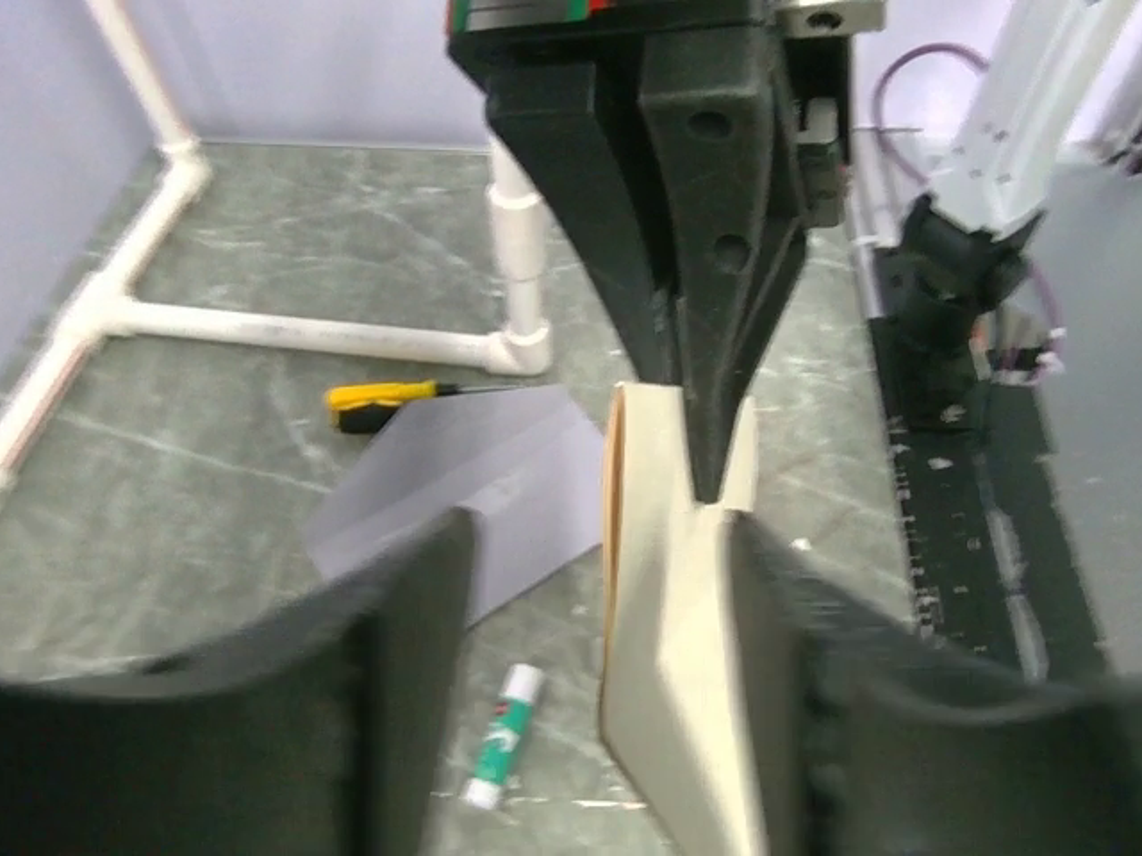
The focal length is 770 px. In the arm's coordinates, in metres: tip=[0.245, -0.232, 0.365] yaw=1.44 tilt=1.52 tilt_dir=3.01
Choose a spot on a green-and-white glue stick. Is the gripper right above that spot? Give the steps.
Green-and-white glue stick: at (523, 682)
Spot straight below the gripper: (606, 601)
Gap right in the picture ≈ -0.064 m
Gap up in the picture ≈ 0.076 m, ignoring height (the point only appears below the landing spot because of the viewpoint)
Picture right, in the arm's axes = (cos(yaw), sin(yaw)) = (cos(1.44), sin(1.44)) = (0.130, 0.991)
Picture up, in the arm's axes = (-sin(yaw), cos(yaw)) = (-0.991, 0.130)
Move = gap right * picture right + gap up * picture up = -0.064 * (0.130, 0.991) + 0.076 * (-0.991, 0.130) = (-0.084, -0.054) m
New position = tip + move = (0.245, -0.232) + (-0.084, -0.054) = (0.161, -0.286) m
Length of the move = sqrt((-0.084)^2 + (-0.054)^2) = 0.100 m
Lined up (within 0.02 m)? 0.100 >= 0.02, so no
